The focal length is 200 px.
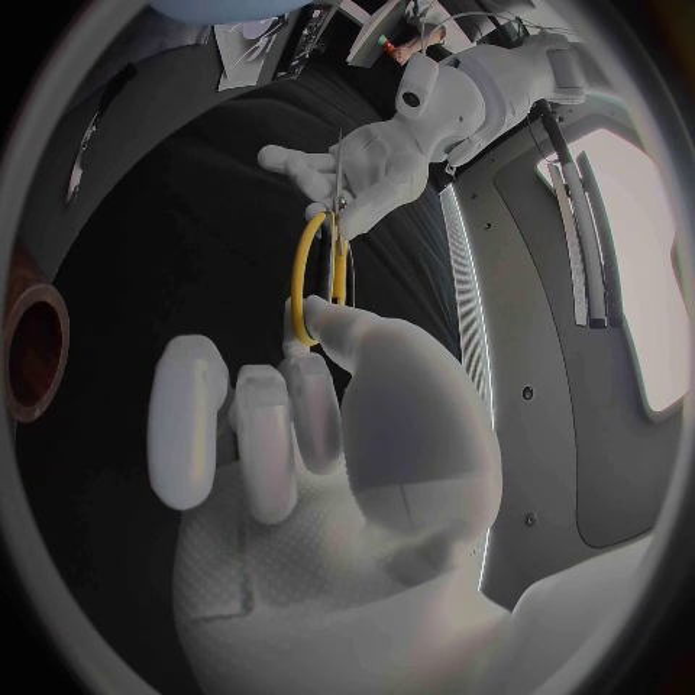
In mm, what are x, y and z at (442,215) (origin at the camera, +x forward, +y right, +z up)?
(2102, 1281, 1366)

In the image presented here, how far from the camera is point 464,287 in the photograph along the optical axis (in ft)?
5.199

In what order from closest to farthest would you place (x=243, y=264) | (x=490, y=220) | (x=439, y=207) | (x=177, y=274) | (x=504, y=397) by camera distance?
(x=177, y=274)
(x=243, y=264)
(x=504, y=397)
(x=490, y=220)
(x=439, y=207)

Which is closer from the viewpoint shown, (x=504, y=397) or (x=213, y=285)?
(x=213, y=285)

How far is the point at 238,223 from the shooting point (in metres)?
0.540

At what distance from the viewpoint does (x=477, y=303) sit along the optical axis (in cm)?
142.8

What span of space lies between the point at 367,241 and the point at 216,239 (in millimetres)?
713

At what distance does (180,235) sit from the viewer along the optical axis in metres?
0.410

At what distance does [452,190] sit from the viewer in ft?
6.906

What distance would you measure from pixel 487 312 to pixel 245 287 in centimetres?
169.0

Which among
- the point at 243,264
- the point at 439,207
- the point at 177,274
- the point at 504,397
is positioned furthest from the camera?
the point at 439,207

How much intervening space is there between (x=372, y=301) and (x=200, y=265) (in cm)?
69.4

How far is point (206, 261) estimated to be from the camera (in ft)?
1.504

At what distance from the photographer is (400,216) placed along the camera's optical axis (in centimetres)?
126.9

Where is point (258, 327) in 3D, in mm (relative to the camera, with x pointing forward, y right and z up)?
(535, -247, 45)

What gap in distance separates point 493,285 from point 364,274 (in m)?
1.277

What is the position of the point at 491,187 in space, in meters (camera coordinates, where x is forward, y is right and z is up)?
(1.523, 1.669, 1.438)

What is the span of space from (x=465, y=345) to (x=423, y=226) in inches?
35.54

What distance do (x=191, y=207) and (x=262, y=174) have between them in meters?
0.316

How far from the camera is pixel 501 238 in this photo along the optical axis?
1.342 m

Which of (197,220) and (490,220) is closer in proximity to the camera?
(197,220)

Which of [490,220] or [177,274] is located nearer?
[177,274]

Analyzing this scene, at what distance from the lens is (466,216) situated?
5.839 ft
